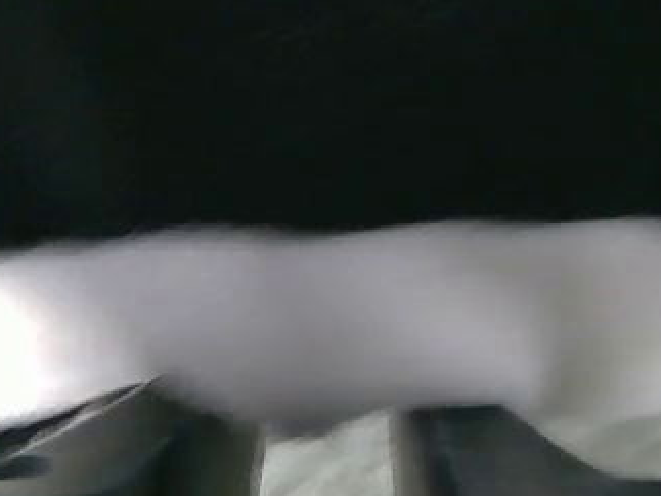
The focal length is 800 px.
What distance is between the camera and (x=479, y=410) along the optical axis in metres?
0.097

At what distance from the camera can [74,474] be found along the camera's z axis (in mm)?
74

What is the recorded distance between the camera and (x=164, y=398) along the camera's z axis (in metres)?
0.100

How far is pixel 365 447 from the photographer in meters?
0.208

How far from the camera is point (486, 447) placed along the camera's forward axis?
83 millimetres

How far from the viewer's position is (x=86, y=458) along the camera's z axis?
0.080m

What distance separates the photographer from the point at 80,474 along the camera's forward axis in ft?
0.244

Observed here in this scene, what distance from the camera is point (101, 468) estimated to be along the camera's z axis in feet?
0.251
